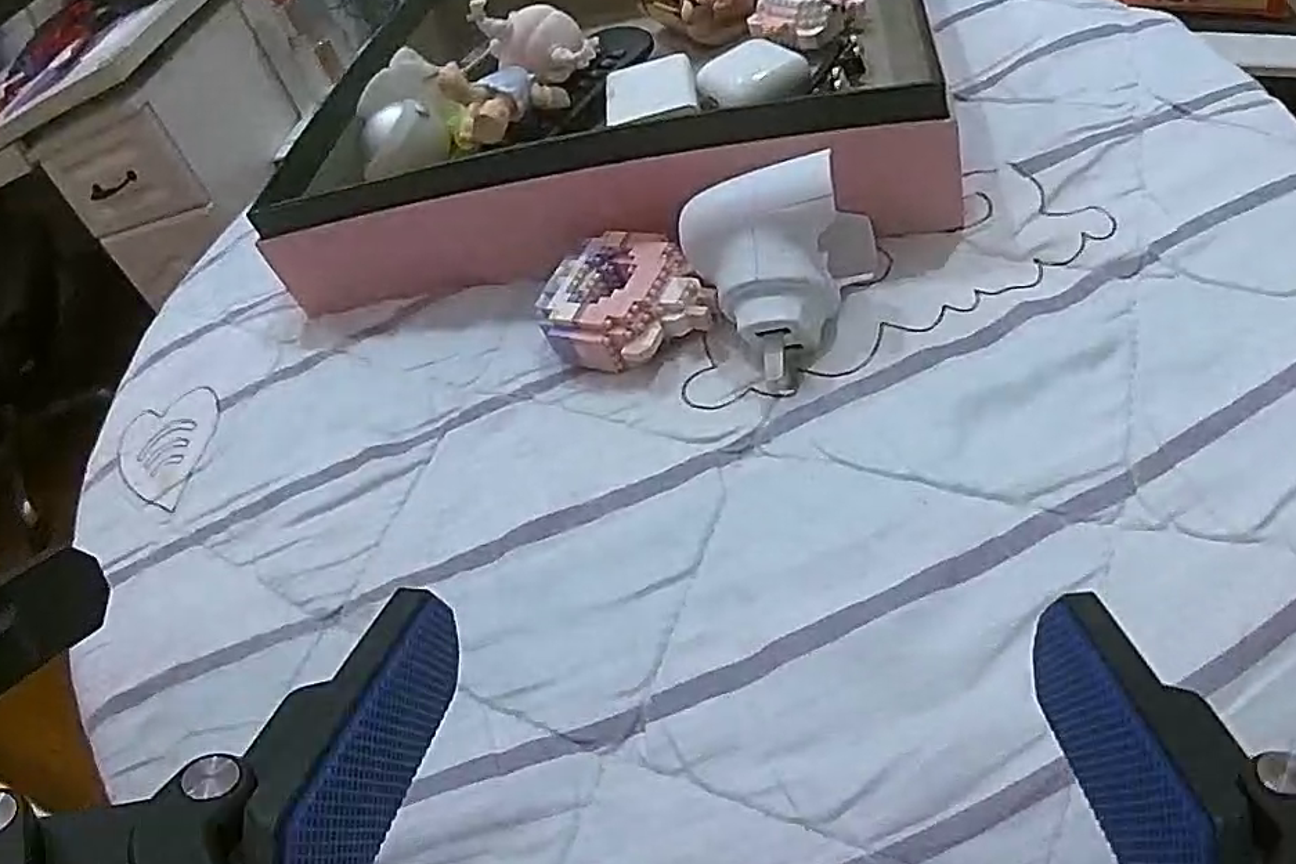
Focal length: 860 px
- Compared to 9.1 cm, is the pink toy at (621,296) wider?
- No
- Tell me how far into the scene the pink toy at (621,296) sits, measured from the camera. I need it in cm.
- 27.9 cm
